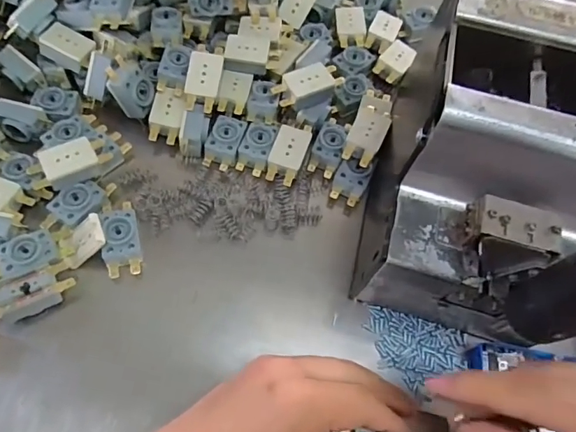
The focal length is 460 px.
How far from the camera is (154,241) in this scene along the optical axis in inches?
13.35

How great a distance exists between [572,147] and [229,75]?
10.42 inches

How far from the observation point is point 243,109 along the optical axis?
39.1cm

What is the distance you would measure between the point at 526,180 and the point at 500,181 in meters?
0.013

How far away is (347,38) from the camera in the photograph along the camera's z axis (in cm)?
44.2

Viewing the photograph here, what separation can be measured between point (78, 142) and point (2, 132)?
0.297 ft

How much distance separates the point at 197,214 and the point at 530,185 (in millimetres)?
223

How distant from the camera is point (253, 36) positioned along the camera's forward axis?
402mm

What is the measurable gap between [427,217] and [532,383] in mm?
109

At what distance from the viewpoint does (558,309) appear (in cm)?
22.7

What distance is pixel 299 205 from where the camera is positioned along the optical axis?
0.372m

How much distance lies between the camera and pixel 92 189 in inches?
13.20

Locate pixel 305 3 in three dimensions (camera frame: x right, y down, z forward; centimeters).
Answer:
(1.6, -20.1, 43.7)

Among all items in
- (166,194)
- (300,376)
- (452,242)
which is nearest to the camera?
(300,376)

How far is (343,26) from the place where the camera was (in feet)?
1.452

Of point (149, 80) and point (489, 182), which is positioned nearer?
point (489, 182)

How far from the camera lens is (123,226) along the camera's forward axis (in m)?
0.319

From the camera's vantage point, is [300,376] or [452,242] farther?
[452,242]

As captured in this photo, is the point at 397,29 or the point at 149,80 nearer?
the point at 149,80

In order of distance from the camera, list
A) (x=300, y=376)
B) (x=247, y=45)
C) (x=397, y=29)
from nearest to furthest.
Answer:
(x=300, y=376)
(x=247, y=45)
(x=397, y=29)

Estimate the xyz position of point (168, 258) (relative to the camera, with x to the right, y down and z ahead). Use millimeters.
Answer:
(-90, 32, 338)

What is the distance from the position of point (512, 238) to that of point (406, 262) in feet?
0.186

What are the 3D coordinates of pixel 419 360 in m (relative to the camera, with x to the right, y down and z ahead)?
(0.090, 0.100, 0.325)
